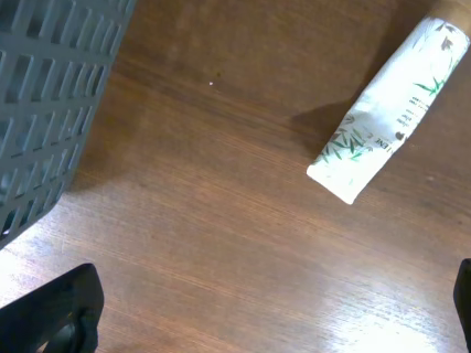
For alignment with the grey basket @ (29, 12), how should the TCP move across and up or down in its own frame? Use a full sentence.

The in-plane displacement from the gripper axis to the grey basket @ (29, 12) amounts to 12.5 centimeters to the left and 5.8 centimeters up.

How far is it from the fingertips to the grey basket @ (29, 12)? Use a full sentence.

The Euclidean distance from the gripper fingertips to the grey basket @ (29, 12) is 18.2 centimeters.

